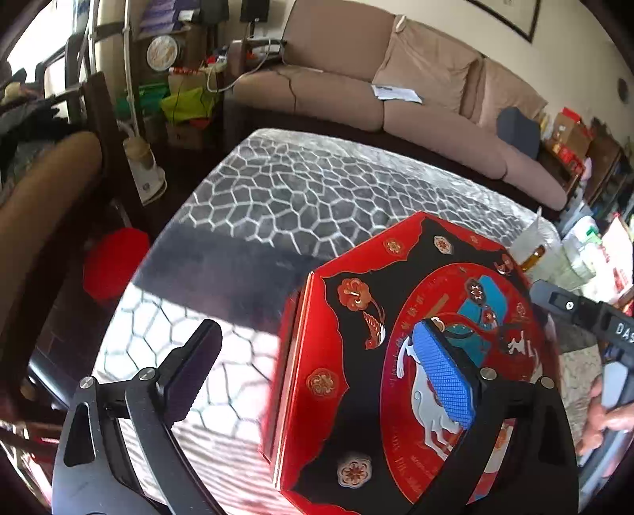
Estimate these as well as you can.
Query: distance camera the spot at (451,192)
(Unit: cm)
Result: about 41.7 cm
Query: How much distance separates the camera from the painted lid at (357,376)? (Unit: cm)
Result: about 10.4 cm
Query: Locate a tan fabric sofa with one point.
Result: (357,99)
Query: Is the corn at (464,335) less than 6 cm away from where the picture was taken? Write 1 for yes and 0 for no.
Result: corn not found
